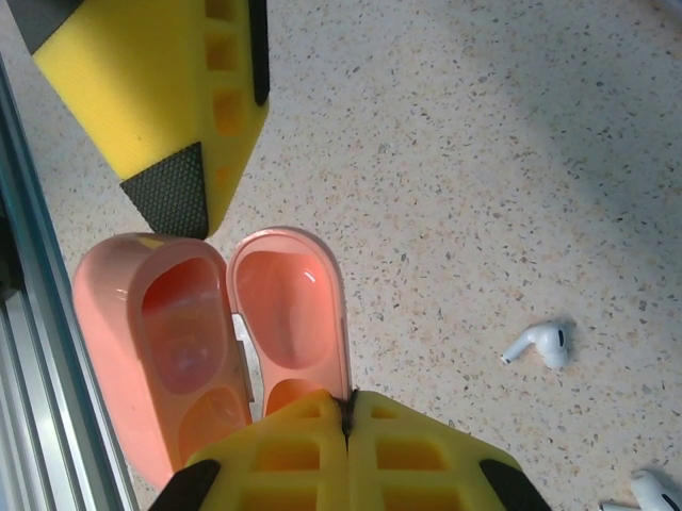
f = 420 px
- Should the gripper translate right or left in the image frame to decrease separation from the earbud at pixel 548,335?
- Right
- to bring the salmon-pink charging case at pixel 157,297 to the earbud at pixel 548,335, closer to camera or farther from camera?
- Farther
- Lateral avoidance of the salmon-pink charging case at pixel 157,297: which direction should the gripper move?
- Right
